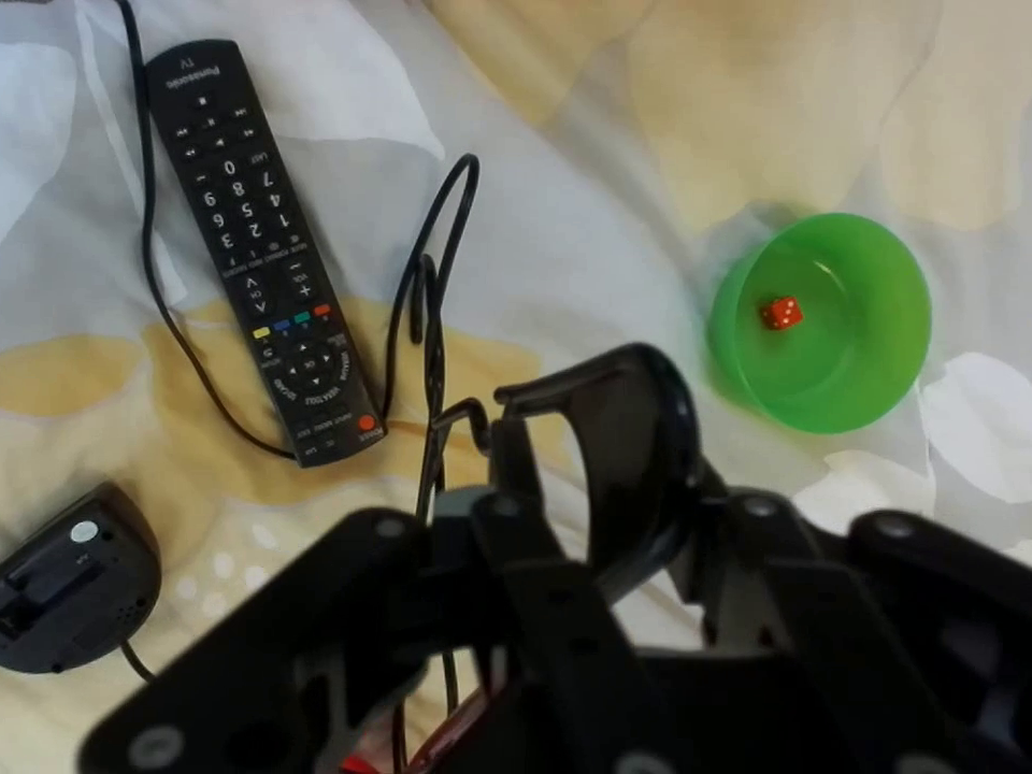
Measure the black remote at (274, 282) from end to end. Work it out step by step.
Physical span: about 21.2 cm
Endpoints: (180, 45), (343, 457)
Span in pixels = sqrt((343 - 180)^2 + (457 - 45)^2) = 443 px
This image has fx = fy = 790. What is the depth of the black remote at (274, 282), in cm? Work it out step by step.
Distance = focal length * physical span / span in pixels = 790 * 21.2 / 443 = 37.8 cm
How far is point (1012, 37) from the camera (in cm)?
45.7
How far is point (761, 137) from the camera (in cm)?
43.6
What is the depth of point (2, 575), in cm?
37.7
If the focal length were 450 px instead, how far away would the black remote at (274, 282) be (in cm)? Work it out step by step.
Distance = focal length * physical span / span in pixels = 450 * 21.2 / 443 = 21.5 cm
